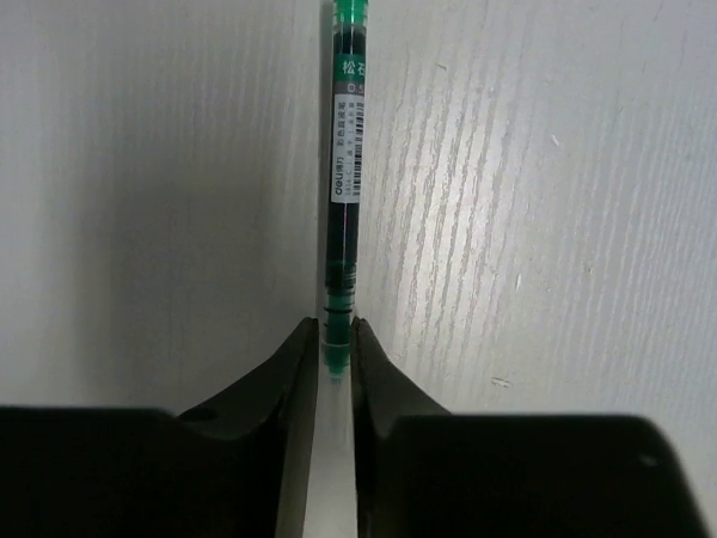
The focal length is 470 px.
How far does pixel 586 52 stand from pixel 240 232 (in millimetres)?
120

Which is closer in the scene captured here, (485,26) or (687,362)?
(485,26)

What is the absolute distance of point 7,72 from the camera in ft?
0.438

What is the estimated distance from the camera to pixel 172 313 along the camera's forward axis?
15.0 centimetres

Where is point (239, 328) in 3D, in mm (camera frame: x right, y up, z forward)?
(-39, -19, 152)

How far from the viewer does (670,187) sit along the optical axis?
154 mm

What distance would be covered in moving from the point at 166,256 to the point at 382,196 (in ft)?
0.231

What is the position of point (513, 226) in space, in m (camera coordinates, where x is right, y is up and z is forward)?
(0.050, 0.014, 0.153)

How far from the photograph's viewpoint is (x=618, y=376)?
165mm

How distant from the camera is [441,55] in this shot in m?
0.141

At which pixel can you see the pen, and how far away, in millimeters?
[345,163], 136 millimeters

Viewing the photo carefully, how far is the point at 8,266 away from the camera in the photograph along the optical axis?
0.144 m

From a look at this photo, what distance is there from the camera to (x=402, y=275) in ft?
0.501

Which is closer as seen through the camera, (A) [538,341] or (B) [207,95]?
(B) [207,95]

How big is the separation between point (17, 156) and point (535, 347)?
0.175 metres

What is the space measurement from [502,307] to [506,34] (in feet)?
0.281

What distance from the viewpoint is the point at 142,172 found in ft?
0.463
